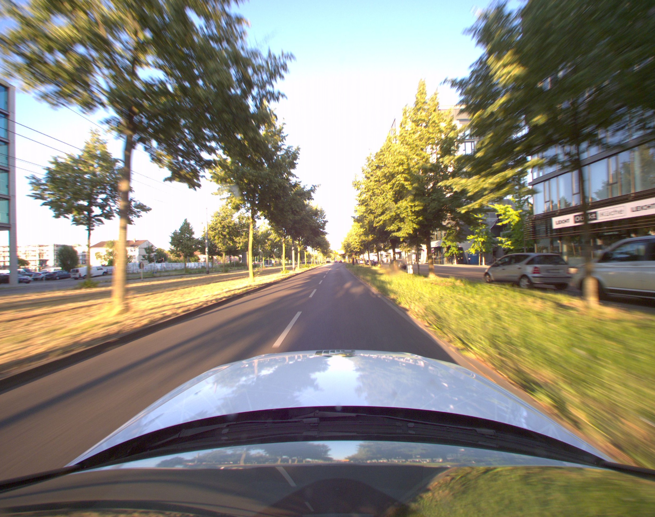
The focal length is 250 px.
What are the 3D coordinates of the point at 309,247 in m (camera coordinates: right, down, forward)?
(-5.03, -2.21, 55.10)

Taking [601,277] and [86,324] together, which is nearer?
[86,324]

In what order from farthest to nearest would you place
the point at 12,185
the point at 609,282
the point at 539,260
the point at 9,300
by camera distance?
the point at 12,185 → the point at 9,300 → the point at 539,260 → the point at 609,282

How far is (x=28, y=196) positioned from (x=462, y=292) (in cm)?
2352

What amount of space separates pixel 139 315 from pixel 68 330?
1.22 meters

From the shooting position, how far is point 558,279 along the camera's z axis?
9959 mm

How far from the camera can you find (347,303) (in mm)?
8509

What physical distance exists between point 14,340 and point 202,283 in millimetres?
12859

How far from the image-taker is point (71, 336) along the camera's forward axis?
4413 mm

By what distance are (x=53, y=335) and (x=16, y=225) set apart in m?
43.1

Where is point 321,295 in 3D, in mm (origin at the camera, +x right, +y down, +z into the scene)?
(-469, 1672, 10700)

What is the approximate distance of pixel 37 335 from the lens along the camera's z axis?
4878 mm

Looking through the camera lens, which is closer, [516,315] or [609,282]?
[516,315]

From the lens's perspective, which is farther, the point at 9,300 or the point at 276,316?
the point at 9,300

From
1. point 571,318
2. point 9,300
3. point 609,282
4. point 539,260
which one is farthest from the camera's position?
point 9,300

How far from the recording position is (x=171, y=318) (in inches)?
239

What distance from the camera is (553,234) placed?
21811 millimetres

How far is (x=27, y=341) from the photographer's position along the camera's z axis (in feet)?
14.0

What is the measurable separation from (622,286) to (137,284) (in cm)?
2539

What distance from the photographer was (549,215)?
72.5 ft

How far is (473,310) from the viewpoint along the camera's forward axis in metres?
6.08

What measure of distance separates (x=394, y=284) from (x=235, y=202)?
33.2ft

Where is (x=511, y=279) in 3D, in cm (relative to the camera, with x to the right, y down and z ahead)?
(834, 103, 1139)
